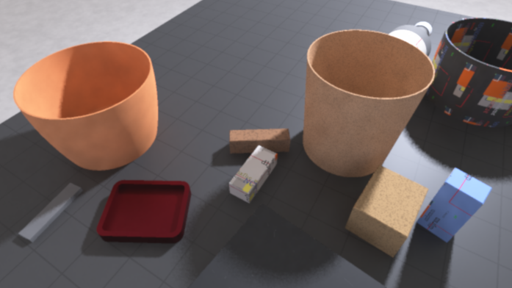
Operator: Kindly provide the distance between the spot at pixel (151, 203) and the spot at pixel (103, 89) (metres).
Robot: around 0.195 metres
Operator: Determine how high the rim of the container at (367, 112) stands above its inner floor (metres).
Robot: around 0.124 metres
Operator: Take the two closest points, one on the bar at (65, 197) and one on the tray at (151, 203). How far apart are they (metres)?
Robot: around 0.040 metres
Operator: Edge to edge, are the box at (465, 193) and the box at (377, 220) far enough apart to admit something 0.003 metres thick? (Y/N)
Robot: Y
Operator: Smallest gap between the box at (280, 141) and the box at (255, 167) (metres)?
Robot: around 0.005 metres
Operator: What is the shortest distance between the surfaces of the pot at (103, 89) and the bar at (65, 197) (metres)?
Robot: around 0.023 metres
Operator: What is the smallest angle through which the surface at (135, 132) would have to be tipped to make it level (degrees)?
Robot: around 81°
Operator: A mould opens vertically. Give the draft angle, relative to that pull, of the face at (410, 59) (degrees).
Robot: around 4°
